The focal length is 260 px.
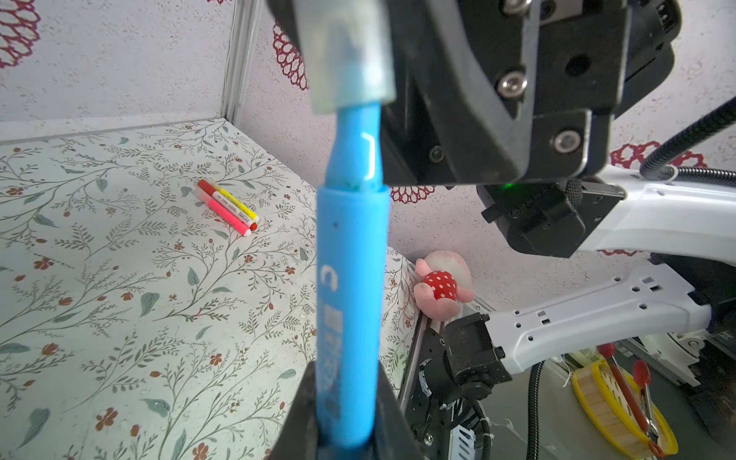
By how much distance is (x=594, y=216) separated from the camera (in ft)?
0.63

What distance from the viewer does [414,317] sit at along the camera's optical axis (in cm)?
53.1

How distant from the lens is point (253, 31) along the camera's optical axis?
2.147 feet

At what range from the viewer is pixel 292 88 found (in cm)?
67.9

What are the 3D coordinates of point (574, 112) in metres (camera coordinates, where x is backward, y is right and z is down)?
(-0.080, 0.072, -0.034)

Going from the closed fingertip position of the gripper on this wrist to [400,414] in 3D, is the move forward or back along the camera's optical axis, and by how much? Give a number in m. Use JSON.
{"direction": "back", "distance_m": 0.028}

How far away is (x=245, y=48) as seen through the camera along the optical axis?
2.222 feet

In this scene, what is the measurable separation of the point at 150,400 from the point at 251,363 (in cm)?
10.7

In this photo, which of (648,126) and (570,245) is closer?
(570,245)

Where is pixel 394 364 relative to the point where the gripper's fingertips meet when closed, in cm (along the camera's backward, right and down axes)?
(-34.2, 8.2, 16.7)

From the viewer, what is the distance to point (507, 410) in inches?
18.51

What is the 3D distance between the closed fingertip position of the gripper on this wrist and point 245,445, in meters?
0.28

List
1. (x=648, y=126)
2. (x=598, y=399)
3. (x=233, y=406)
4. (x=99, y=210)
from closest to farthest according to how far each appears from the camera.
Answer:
(x=233, y=406) < (x=99, y=210) < (x=648, y=126) < (x=598, y=399)

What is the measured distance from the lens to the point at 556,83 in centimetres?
8.8

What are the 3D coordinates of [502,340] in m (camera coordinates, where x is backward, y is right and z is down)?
(-0.340, 0.206, 0.140)

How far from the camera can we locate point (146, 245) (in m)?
0.39

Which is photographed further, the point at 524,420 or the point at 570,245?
the point at 524,420

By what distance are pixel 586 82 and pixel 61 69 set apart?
2.297ft

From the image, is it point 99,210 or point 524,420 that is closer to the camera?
point 99,210

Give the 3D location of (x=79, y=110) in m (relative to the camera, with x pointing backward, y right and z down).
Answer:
(-0.492, -0.511, -0.210)

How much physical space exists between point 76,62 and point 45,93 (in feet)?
0.23

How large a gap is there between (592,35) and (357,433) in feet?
0.43

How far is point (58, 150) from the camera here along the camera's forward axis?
0.43 metres

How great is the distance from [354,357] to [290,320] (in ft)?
1.25

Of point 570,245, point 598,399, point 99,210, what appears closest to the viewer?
point 570,245

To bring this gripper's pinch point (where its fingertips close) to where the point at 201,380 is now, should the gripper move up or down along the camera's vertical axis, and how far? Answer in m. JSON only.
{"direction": "down", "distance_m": 0.121}

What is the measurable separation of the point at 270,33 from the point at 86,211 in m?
0.54
